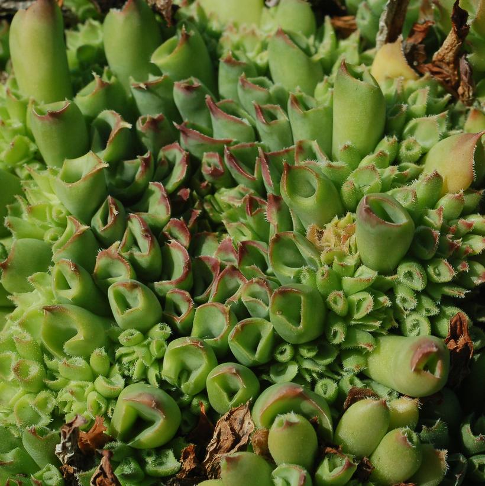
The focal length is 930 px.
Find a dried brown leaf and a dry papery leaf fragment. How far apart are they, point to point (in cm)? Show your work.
Dried brown leaf: at (228, 438), depth ≈ 24.0 cm
Dry papery leaf fragment: at (459, 348), depth ≈ 25.1 cm
Offset across the image ≈ 6.5 cm
Depth offset = 25.1 - 24.0 = 1.1 cm
Total distance = √(offset across the image² + depth offset²) = √(6.5² + 1.1²) = 6.6 cm
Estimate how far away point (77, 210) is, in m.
0.269
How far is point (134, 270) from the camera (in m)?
0.264
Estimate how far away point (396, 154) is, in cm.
27.3
